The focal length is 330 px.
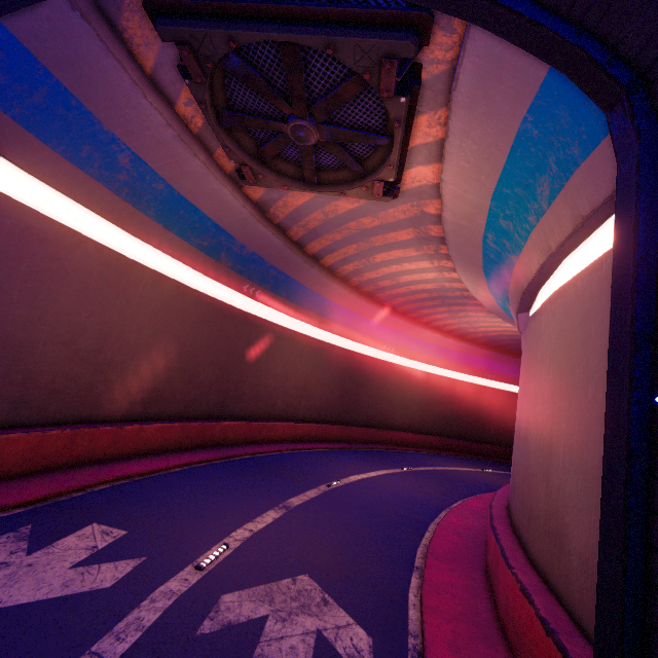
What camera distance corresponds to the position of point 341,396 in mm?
27891

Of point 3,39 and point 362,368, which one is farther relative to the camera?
point 362,368

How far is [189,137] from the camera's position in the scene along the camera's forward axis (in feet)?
34.9

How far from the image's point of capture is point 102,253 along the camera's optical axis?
38.2ft

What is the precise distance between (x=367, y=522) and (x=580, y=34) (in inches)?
518

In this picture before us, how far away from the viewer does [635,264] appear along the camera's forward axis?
4.04m

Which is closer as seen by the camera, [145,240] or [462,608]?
[462,608]

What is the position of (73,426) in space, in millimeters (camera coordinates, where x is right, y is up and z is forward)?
(-8736, -3322, 11250)

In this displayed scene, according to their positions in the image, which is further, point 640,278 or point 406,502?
point 406,502

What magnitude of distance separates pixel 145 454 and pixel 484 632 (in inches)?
512

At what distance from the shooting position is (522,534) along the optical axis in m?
8.38

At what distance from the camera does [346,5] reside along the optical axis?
611 centimetres

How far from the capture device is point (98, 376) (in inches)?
480

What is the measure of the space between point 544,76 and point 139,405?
16.3 m

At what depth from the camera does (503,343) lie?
3359cm

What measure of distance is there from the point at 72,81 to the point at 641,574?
13842mm

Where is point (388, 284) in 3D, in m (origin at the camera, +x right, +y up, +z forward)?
(4.12, 3.11, 22.91)

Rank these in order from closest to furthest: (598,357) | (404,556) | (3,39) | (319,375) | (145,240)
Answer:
(598,357) → (3,39) → (404,556) → (145,240) → (319,375)

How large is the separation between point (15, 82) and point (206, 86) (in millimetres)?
4411

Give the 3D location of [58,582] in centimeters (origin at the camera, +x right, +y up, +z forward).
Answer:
(-493, -462, 599)

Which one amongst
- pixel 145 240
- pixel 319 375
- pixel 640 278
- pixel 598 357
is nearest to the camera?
pixel 640 278

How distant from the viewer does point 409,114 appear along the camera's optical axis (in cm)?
808

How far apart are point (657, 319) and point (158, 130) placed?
12.3 metres
